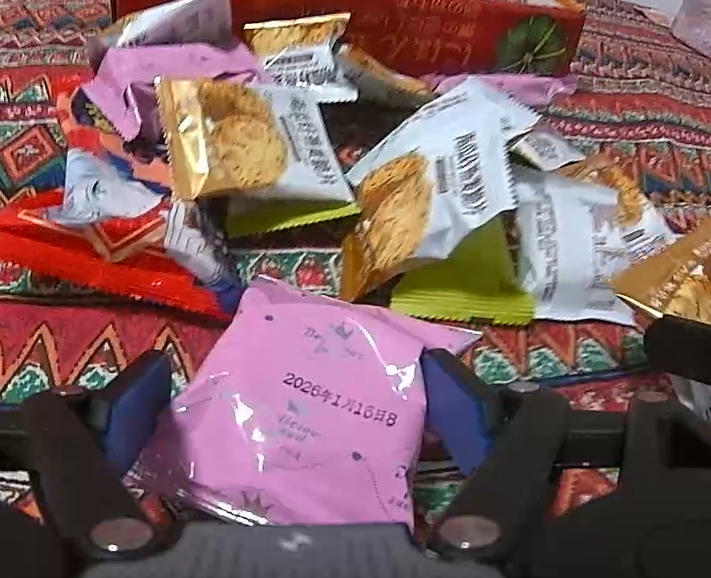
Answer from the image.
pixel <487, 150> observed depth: 224 mm
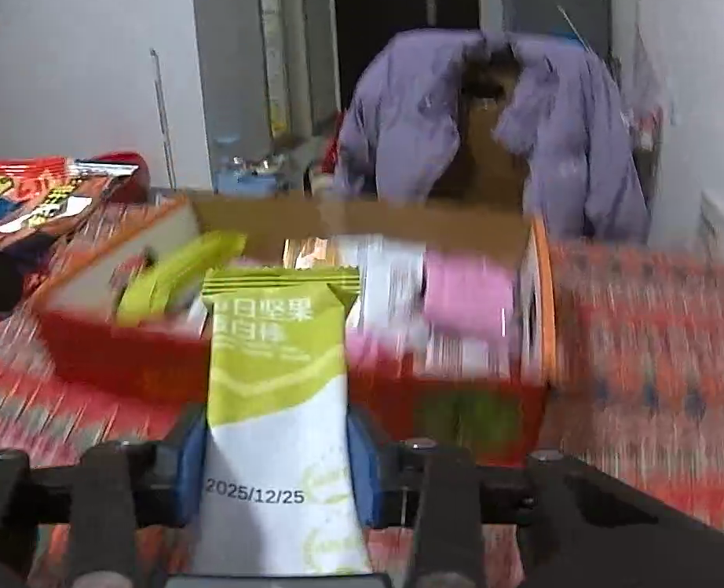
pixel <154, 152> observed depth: 2906 mm
